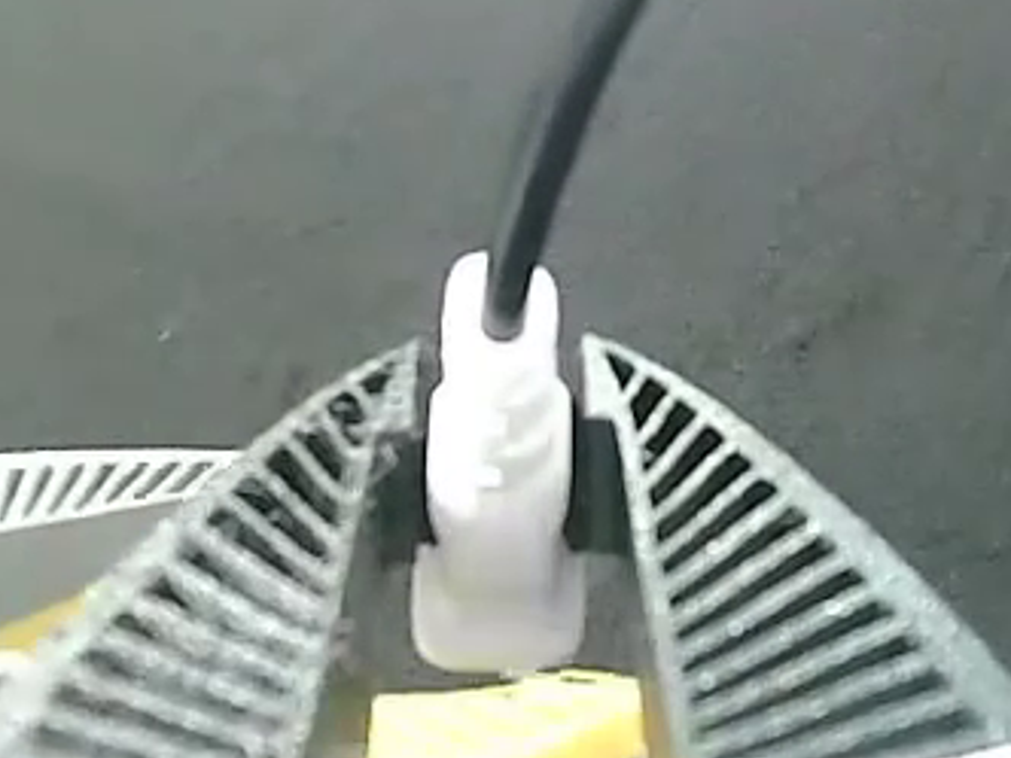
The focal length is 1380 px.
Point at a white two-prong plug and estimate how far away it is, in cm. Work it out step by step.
Position in the image: (491, 519)
Opposite edges: (427, 464), (570, 464)
Size in pixels = 570 - 427 = 143 px
Actual size ≈ 1.2 cm
Distance = focal length · actual size / size in pixels = 1380 · 1.2 / 143 = 11.6 cm
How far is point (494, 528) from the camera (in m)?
0.12
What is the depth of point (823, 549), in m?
0.10
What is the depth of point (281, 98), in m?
0.45
